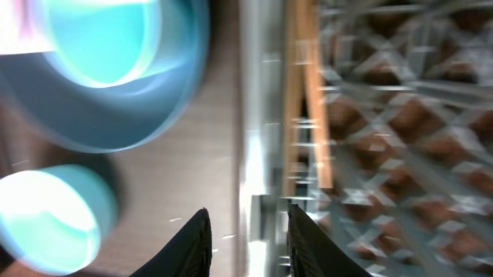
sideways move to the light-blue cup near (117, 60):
8.0cm to the left
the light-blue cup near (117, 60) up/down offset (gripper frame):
5.0cm up
